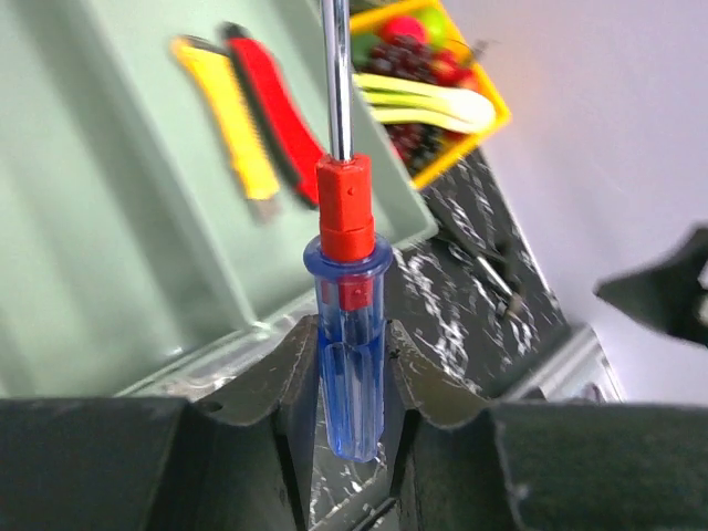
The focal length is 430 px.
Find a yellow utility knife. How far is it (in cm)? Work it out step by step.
Location: (202, 60)
Opposite edges: (191, 37), (277, 205)
Size in the image = sqrt((277 - 191)^2 + (205 - 37)^2) = 189 px
True size ≈ 13.5 cm
Distance = focal length * true size / size in the image = 430 * 13.5 / 189 = 30.7 cm
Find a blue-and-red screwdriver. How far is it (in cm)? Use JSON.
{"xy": [347, 259], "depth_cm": 11.5}
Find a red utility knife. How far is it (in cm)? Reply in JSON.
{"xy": [251, 60], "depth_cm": 32.0}
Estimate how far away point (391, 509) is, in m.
0.514
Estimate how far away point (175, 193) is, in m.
0.257
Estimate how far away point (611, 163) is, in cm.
69.4
